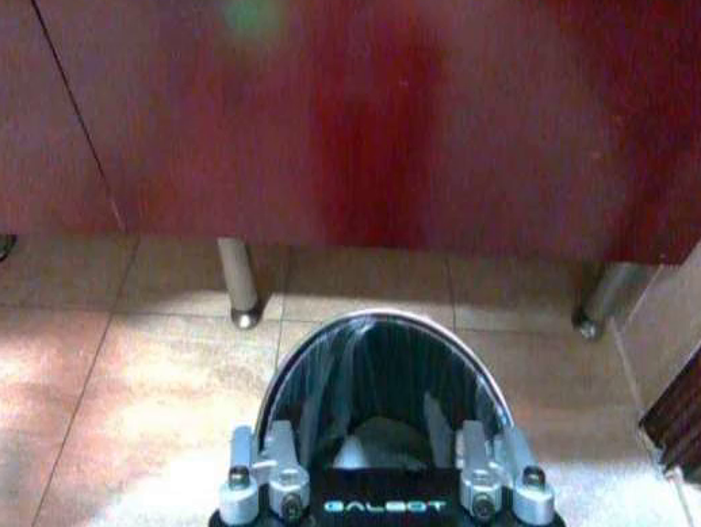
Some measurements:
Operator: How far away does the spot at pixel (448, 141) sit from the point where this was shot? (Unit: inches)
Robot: 20
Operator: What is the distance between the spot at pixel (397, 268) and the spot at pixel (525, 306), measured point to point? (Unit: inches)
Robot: 10
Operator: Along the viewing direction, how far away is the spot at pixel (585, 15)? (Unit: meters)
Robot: 0.42
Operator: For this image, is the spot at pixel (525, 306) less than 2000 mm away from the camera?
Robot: Yes
